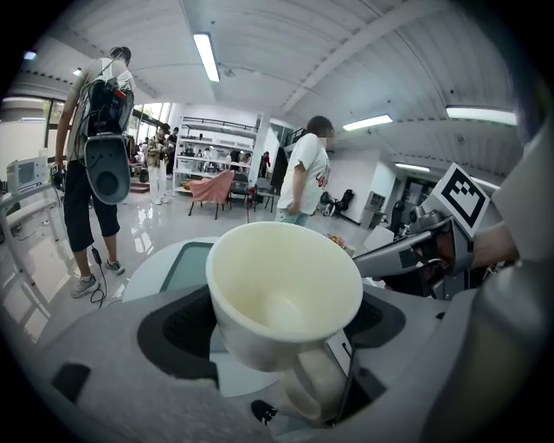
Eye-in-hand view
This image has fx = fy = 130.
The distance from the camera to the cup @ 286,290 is 11 cm.
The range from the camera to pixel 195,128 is 270 cm.
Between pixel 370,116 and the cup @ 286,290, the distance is 371 cm.
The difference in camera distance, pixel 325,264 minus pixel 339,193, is -475 cm.
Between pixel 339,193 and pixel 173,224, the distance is 524 cm.
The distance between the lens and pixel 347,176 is 449 cm.
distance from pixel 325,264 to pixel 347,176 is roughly 540 cm
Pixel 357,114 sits 222 cm from the camera.
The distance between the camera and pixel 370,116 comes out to 205 cm.
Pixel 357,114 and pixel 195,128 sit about 401 cm from each other.
